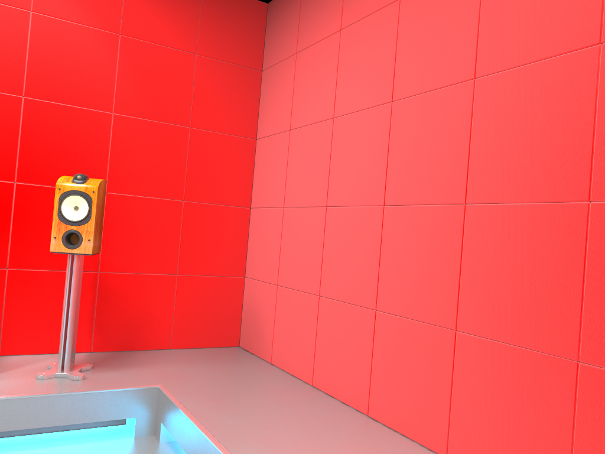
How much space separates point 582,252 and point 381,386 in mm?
1129

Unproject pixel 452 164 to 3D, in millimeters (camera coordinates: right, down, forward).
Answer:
(614, -258, 2147)

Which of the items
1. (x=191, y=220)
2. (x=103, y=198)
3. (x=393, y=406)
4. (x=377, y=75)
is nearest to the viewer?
(x=393, y=406)

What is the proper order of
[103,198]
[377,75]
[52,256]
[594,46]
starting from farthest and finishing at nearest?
1. [52,256]
2. [103,198]
3. [377,75]
4. [594,46]

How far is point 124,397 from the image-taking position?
8.51 ft

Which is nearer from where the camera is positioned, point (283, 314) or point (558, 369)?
point (558, 369)

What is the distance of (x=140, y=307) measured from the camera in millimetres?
3406

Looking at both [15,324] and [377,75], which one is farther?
[15,324]

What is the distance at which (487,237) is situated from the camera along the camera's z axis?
1.97m

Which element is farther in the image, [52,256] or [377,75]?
[52,256]

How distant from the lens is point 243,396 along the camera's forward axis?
104 inches

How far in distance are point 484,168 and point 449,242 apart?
0.33 meters

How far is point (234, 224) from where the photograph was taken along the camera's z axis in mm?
3724

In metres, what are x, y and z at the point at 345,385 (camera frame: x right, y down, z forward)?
(0.22, 0.80, 2.65)

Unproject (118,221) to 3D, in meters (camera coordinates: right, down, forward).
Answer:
(-1.17, -0.03, 3.32)

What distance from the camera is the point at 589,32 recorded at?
169 centimetres

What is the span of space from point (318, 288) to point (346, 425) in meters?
0.81

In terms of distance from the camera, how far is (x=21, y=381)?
2579 mm

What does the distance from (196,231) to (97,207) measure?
3.02ft

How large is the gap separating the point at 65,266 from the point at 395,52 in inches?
89.2

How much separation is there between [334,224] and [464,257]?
0.93 meters

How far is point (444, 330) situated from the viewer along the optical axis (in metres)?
2.11

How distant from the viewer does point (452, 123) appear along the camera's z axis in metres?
2.16
